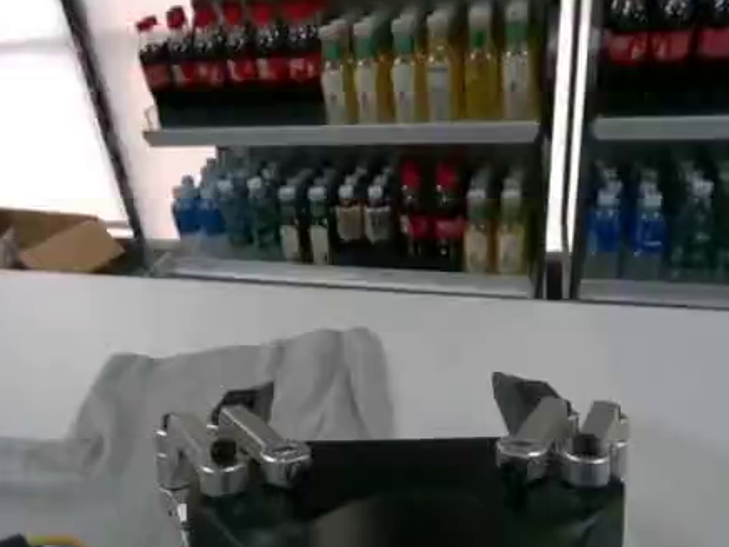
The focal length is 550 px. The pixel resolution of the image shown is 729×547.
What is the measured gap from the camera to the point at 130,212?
2.193 meters

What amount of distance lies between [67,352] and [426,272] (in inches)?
35.44

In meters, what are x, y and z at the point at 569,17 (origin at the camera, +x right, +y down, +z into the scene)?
(0.314, -0.391, 0.836)

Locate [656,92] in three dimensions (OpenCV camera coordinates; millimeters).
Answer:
(524, -324, 977)

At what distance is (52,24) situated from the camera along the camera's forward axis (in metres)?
1.979

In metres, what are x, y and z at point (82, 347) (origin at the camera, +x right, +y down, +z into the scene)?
(-0.198, 0.052, 0.388)

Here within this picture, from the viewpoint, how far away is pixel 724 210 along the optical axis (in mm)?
1009

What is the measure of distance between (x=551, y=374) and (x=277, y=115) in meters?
1.010

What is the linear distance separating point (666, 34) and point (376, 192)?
60.6 centimetres

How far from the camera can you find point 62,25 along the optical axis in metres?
1.958

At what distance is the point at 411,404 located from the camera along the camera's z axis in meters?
0.305

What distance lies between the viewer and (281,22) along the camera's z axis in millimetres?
1132

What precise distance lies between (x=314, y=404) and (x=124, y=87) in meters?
2.007

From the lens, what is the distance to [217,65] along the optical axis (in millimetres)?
1178

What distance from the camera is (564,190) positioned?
985 mm

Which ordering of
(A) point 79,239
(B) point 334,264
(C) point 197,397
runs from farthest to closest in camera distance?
1. (A) point 79,239
2. (B) point 334,264
3. (C) point 197,397

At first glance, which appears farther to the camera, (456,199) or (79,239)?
(79,239)

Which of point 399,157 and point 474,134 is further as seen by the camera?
point 399,157

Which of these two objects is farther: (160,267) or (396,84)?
(160,267)

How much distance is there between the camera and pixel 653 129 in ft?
3.129

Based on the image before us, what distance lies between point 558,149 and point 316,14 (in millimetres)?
563

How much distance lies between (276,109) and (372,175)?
26.9cm

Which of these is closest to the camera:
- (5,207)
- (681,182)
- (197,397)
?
(197,397)
